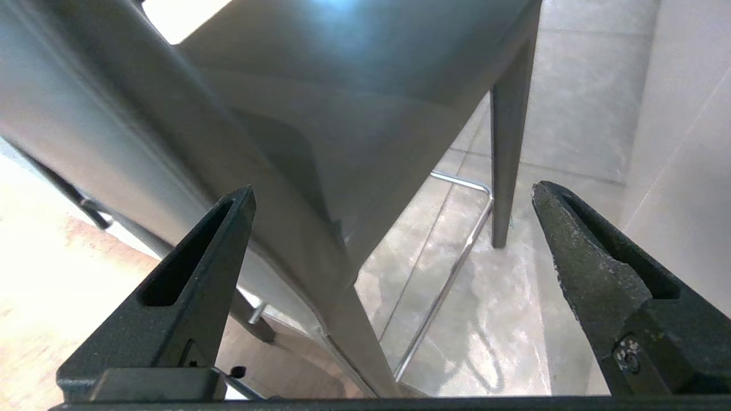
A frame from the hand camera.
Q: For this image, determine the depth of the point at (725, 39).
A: 38.7 centimetres.
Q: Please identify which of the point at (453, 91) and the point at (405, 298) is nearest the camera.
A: The point at (453, 91).
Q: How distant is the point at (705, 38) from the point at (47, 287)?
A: 152.6 centimetres.
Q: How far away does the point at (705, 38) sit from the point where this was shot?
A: 46.7 centimetres.
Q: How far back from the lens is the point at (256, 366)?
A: 77.1 centimetres.
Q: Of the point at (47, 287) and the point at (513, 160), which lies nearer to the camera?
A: The point at (513, 160).
